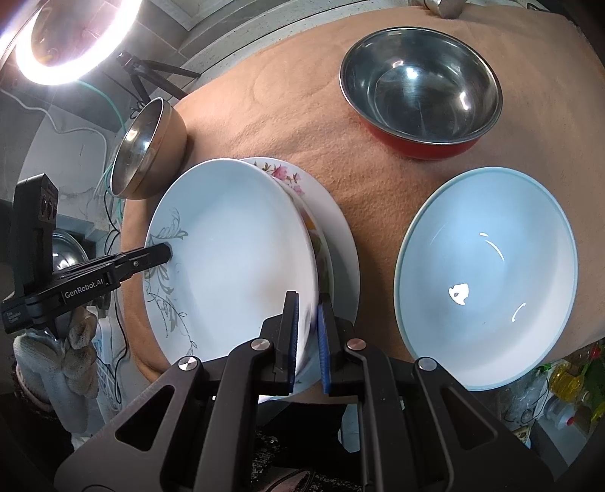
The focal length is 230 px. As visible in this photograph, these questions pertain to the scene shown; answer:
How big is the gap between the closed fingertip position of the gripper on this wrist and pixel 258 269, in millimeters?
49

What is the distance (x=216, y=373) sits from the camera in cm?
6.6

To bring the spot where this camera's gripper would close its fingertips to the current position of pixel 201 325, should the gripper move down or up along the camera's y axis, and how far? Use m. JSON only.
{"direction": "down", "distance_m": 0.039}

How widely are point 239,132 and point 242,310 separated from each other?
0.186 meters

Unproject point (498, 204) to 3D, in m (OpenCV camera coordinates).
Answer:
(0.100, -0.018, 0.088)

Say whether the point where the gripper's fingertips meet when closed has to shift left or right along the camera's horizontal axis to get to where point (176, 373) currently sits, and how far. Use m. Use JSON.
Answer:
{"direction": "left", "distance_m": 0.043}

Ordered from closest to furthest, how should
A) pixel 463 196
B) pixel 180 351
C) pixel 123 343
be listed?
pixel 463 196, pixel 180 351, pixel 123 343

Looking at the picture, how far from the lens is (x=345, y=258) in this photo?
139 millimetres

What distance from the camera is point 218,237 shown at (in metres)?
0.181

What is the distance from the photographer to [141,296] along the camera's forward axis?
0.915 feet

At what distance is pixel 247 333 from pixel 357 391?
0.116 metres

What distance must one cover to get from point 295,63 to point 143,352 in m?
0.457

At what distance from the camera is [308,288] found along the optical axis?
0.377 ft

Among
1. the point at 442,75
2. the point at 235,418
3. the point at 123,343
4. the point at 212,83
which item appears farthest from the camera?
the point at 123,343

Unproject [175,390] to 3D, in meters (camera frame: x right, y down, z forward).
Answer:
(-0.038, 0.045, 0.051)

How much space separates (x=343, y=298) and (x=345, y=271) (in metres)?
0.017

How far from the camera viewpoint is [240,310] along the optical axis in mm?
166

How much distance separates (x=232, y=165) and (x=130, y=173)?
25.1 cm

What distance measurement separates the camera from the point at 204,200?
0.584ft

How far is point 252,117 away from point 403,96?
162 millimetres

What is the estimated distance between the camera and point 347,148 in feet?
0.583

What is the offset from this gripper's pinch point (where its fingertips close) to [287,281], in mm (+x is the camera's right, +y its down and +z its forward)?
(-12, -10, 19)

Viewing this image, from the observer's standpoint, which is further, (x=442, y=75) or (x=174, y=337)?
(x=174, y=337)

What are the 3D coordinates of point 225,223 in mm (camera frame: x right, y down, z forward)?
(-62, -13, 177)

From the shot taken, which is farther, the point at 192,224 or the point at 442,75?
the point at 192,224

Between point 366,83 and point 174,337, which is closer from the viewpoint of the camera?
point 366,83

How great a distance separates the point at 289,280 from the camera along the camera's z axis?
0.148 meters
